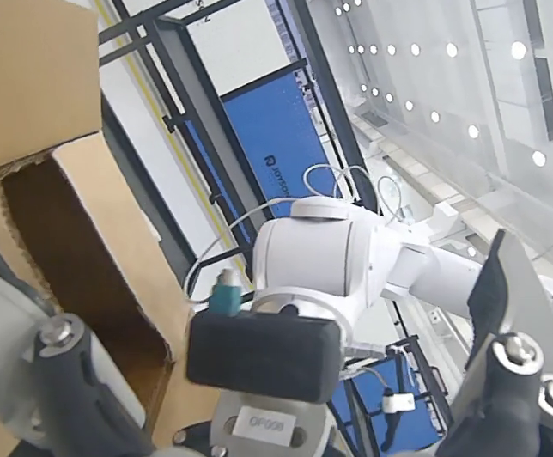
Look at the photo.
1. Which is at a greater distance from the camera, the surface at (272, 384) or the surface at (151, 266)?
the surface at (151, 266)
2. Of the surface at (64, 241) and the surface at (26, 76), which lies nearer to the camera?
the surface at (26, 76)
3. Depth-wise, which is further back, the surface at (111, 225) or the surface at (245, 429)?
the surface at (111, 225)
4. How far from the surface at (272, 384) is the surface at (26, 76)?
10.3 inches
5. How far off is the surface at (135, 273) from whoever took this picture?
15.7 inches
